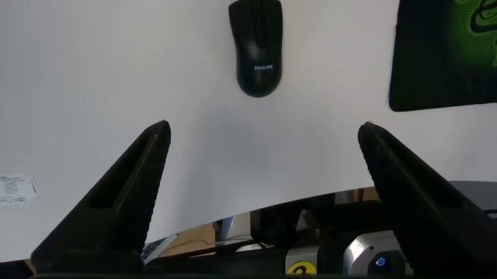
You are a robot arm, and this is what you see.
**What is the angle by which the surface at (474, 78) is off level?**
About 1 deg.

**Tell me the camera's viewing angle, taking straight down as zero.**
About 19 deg.

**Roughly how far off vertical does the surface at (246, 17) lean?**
About 69 deg.

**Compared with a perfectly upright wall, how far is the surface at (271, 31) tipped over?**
About 77 deg.

